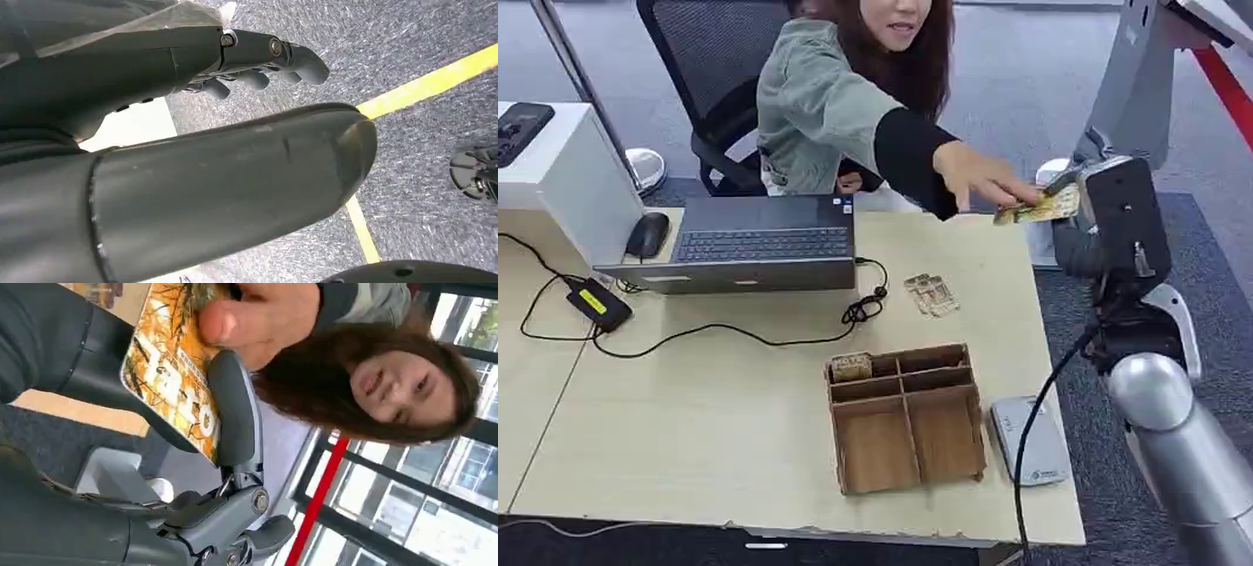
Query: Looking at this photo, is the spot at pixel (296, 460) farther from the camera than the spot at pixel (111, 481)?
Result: yes
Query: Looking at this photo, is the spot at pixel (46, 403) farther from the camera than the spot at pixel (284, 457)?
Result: no
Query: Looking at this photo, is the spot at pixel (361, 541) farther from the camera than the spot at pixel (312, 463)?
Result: no
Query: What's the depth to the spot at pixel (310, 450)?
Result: 3.67 metres
